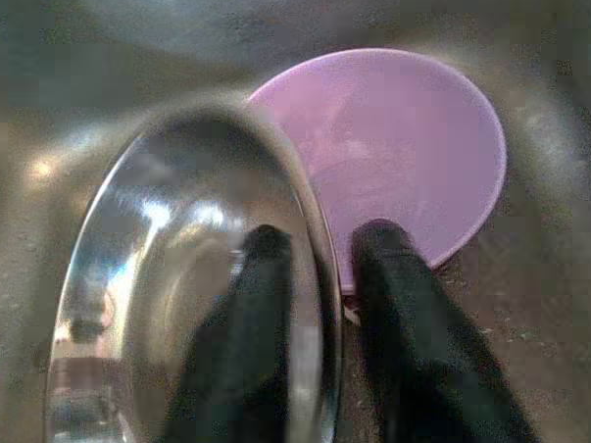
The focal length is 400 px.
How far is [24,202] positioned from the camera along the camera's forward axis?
0.251 metres

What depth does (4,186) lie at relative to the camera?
0.812 feet

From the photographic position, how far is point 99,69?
0.224 m

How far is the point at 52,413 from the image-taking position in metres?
0.157

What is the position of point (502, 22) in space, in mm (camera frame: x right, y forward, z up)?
(104, 198, 101)

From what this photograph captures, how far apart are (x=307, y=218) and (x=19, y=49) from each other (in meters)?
0.210

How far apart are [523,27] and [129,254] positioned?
21.9cm

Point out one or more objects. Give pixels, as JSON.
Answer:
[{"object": "pink bowl", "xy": [408, 148]}]

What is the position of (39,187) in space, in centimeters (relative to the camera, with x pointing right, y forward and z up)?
(-16.8, 25.4, 2.2)

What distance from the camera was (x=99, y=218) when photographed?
17.3cm

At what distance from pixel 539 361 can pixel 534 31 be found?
15.4cm

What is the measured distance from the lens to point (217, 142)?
150mm

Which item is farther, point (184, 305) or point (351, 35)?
point (351, 35)

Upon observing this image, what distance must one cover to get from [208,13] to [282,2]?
0.129 ft

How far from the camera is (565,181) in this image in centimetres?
19.1

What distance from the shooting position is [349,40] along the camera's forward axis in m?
0.215

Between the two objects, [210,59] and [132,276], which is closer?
[132,276]

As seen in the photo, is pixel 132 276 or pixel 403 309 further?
pixel 132 276
